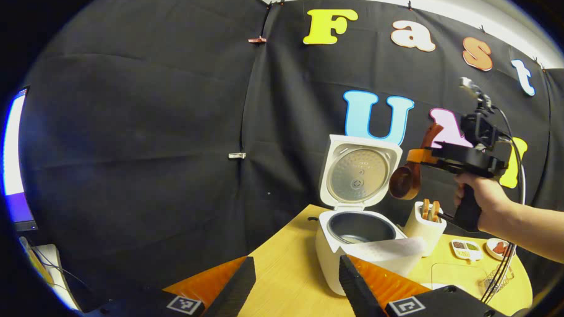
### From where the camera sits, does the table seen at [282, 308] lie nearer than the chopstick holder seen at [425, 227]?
yes

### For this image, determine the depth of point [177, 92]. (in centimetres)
65.1 centimetres

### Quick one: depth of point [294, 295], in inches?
14.8 inches

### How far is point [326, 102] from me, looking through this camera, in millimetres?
899 millimetres

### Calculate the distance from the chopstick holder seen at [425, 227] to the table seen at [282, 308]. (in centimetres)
52.1 centimetres

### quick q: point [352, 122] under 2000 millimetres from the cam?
yes

